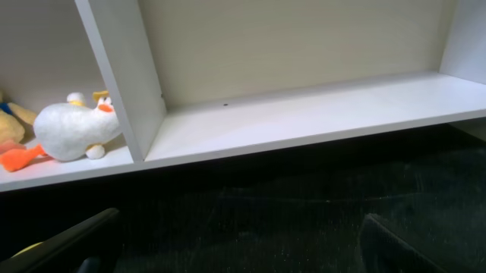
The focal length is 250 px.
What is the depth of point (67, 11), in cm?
37.7
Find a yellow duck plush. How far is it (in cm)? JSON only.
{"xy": [12, 131], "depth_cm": 38.9}
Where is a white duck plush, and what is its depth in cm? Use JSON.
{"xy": [74, 128], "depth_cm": 31.1}
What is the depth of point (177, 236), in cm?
31.1
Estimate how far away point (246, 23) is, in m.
0.432
